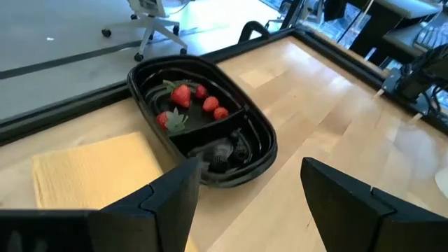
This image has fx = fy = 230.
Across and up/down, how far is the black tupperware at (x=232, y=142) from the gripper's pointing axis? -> It's 0.1 cm left and 8.0 cm down in the gripper's frame.
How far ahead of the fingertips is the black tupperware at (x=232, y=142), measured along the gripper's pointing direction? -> The black tupperware at (x=232, y=142): 21.6 cm.
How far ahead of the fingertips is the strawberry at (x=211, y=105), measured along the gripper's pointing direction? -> The strawberry at (x=211, y=105): 26.4 cm.
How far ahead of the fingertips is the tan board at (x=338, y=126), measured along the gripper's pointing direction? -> The tan board at (x=338, y=126): 34.6 cm.
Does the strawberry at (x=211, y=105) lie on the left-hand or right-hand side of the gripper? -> It's left for the strawberry at (x=211, y=105).
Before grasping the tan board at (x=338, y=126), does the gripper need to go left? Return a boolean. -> false
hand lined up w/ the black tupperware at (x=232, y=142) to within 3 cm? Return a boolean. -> false
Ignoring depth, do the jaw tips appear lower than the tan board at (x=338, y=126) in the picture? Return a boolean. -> True.
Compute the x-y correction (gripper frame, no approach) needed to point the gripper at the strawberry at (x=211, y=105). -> The sideways and vertical offset from the gripper's axis to the strawberry at (x=211, y=105) is 3.6 cm left and 3.6 cm down.
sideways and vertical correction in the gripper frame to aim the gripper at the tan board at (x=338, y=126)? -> The alignment correction needed for the tan board at (x=338, y=126) in the tool frame is 22.1 cm right and 10.0 cm down.
